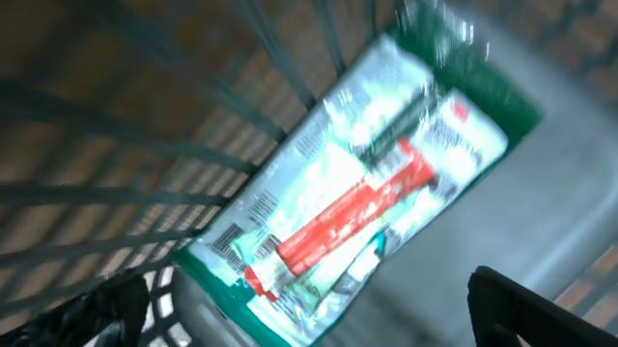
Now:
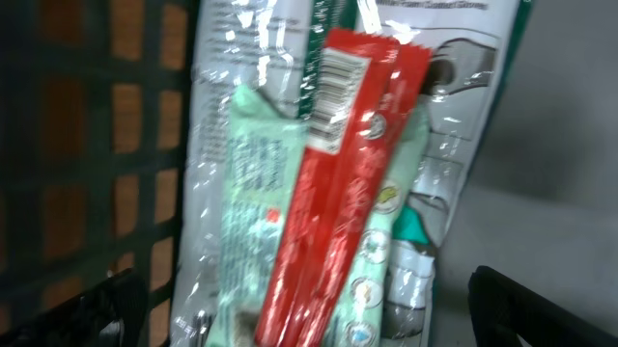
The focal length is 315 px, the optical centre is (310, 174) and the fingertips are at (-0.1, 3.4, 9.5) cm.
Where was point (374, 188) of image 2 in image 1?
[379, 212]
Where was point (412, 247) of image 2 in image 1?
[374, 250]
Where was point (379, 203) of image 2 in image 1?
[377, 220]
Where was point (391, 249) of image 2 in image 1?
[365, 245]
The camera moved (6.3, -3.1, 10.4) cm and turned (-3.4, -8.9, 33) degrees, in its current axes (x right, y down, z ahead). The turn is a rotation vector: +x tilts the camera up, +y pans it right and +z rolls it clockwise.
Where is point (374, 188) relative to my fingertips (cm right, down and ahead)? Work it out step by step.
Match in image 1: (379, 212)
Lens distortion: small
Without the rotation = (379, 212) rotated by (3.4, 8.9, -33) degrees = (435, 136)
Parallax in x = 435 - 374 = 61 px
Pixels from centre = 435 - 310 = 125 px
Depth = (focal length × move right - pixels from centre × move ahead) / parallax = (315 × 6.3 - 125 × 10.4) / 61 = (1984.5 - 1300) / 61 = 684.5 / 61 = 11.2 cm
Right of the camera = (x - centre x) × depth / focal length = (374 - 310) × 11.2 / 315 = 2.3 cm
Down from the camera = (y - centre y) × depth / focal length = (188 - 174) × 11.2 / 315 = 0.5 cm
Offset = (right, down, depth) - fingertips = (2.3, 0.5, 11.2) - (-0.1, 3.4, 9.5) = (2.4, -2.9, 1.7) cm
Between the fingers? no
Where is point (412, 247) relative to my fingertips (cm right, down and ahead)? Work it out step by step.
Match in image 1: (374, 250)
Lens distortion: small
Without the rotation = (374, 250) rotated by (3.4, 8.9, -33) degrees = (451, 172)
Parallax in y = 172 - 247 = -75 px
Pixels from centre = 172 - 174 = -2 px
Depth = (focal length × move down - pixels from centre × move ahead) / parallax = (315 × (-3.1) - (-2) × 10.4) / (-75) = (-976.5 - (-20.8)) / (-75) = -955.7 / (-75) = 12.7 cm
Right of the camera = (x - centre x) × depth / focal length = (412 - 310) × 12.7 / 315 = 4.1 cm
Down from the camera = (y - centre y) × depth / focal length = (247 - 174) × 12.7 / 315 = 2.9 cm
Offset = (right, down, depth) - fingertips = (4.1, 2.9, 12.7) - (-0.1, 3.4, 9.5) = (4.2, -0.5, 3.2) cm
Between the fingers? no
